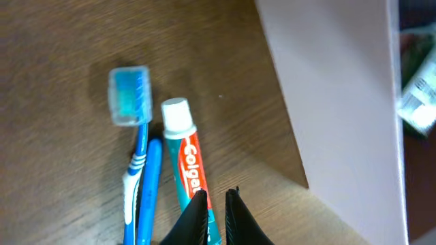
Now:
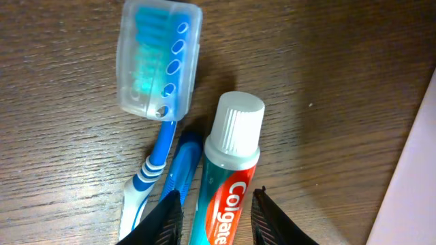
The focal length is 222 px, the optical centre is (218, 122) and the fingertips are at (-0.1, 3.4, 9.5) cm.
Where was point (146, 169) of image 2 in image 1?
[134, 160]
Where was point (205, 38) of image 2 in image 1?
[151, 79]
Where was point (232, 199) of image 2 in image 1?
[190, 159]
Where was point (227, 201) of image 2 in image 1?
[187, 161]
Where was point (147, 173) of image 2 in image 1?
[136, 163]
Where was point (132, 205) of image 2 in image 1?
[130, 186]
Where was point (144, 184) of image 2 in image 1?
[135, 170]
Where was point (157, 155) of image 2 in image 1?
[139, 148]
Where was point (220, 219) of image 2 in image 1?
[189, 176]
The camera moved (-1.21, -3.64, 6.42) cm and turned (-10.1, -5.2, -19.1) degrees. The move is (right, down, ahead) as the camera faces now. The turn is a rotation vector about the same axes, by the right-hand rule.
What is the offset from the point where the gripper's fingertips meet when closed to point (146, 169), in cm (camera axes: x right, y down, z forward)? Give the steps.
Match in image 1: (134, 160)
Lens distortion: small
Corrected for the turn = (134, 160) rotated by (10.1, 5.2, 19.1) degrees = (155, 95)
Disparity in y = 95 - 169 = -74 px
Pixels from centre = 95 - 122 = -27 px
Depth = (focal length * move down - pixels from centre * move ahead) / disparity = (222 * (-3.64) - (-27) * 6.42) / (-74) = (-808.08 - (-173.34)) / (-74) = -634.74 / (-74) = 8.6 cm
Right of the camera = (x - centre x) * depth / focal length = (146 - 218) * 8.6 / 222 = -2.8 cm
Down from the camera = (y - centre y) * depth / focal length = (169 - 122) * 8.6 / 222 = 1.8 cm
Offset = (right, down, depth) - fingertips = (-2.8, 1.8, 8.6) - (-0.1, 3.4, 9.5) = (-2.7, -1.6, -0.9) cm
Would the fingertips close on that exact spot? maybe
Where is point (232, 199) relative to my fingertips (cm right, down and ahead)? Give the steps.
Match in image 1: (190, 159)
Lens distortion: small
Corrected for the turn = (190, 159) rotated by (10.1, 5.2, 19.1) degrees = (206, 112)
Disparity in y = 112 - 199 = -87 px
Pixels from centre = 112 - 122 = -10 px
Depth = (focal length * move down - pixels from centre * move ahead) / disparity = (222 * (-3.64) - (-10) * 6.42) / (-87) = (-808.08 - (-64.2)) / (-87) = -743.88 / (-87) = 8.6 cm
Right of the camera = (x - centre x) * depth / focal length = (232 - 218) * 8.6 / 222 = 0.5 cm
Down from the camera = (y - centre y) * depth / focal length = (199 - 122) * 8.6 / 222 = 3.0 cm
Offset = (right, down, depth) - fingertips = (0.5, 3.0, 8.6) - (-0.1, 3.4, 9.5) = (0.6, -0.4, -0.9) cm
Would the fingertips close on that exact spot? yes
